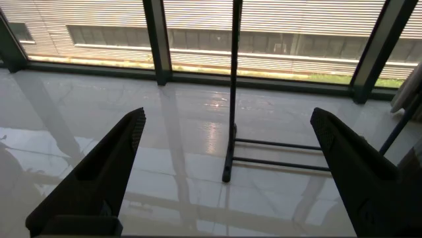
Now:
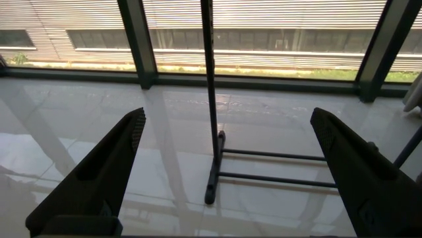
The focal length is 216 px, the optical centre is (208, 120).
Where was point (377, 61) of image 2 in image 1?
[368, 67]
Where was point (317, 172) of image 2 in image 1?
[317, 159]
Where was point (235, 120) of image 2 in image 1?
[244, 115]
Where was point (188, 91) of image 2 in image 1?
[201, 88]
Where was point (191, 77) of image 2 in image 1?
[201, 75]
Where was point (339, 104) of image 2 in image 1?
[335, 105]
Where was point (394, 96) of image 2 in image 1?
[383, 99]
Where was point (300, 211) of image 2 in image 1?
[302, 189]
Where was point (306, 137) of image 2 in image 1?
[307, 131]
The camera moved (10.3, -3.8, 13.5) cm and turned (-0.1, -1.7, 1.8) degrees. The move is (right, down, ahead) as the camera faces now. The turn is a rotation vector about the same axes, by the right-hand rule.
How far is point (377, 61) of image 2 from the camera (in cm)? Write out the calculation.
Same point in image 1: (368, 67)
Lens distortion: small
Without the rotation = (368, 67) rotated by (0.1, 1.7, -1.8) degrees = (376, 60)
Disparity in x = 376 - 377 = -1 px, too small to triangulate
Depth by eye ≈ 101.6 cm
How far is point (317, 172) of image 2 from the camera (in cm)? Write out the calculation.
Same point in image 1: (317, 159)
Lens distortion: small
Without the rotation = (317, 159) rotated by (0.1, 1.7, -1.8) degrees = (326, 156)
Disparity in y = 156 - 172 = -16 px
Pixels from centre = 156 - 120 = 36 px
Depth = (focal length * move down - pixels from centre * move ahead) / disparity = (216 * (-3.8) - 36 * 13.5) / (-16) = (-820.8 - 486) / (-16) = -1306.8 / (-16) = 81.7 cm
